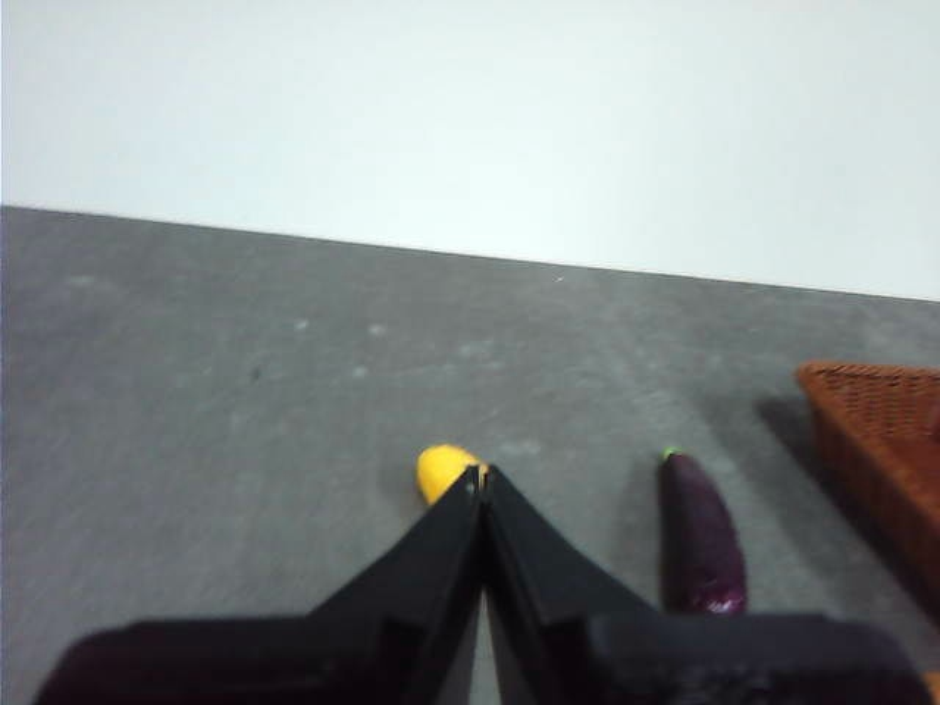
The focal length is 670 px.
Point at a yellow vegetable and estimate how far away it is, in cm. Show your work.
Location: (439, 472)
Endpoints: (418, 483), (467, 451)
Span in pixels = sqrt((467 - 418)^2 + (483 - 451)^2) = 59 px
Actual span ≈ 3.7 cm
Distance from the camera = focal length * actual span / span in pixels = 670 * 3.7 / 59 = 42.0 cm
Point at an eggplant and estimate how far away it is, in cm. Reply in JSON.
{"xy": [701, 535], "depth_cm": 39.2}
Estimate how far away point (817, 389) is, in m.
0.512
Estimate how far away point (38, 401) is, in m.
0.426
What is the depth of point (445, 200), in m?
0.723
